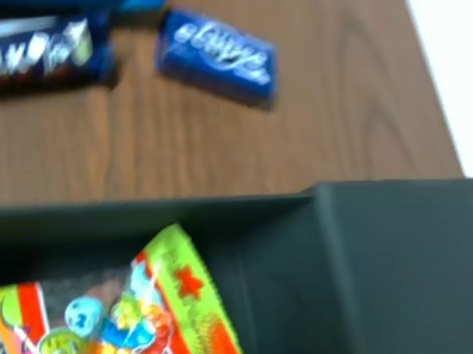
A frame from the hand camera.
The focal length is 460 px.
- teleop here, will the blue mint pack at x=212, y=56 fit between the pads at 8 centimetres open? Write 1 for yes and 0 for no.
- 1
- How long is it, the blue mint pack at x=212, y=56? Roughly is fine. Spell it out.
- Eight centimetres
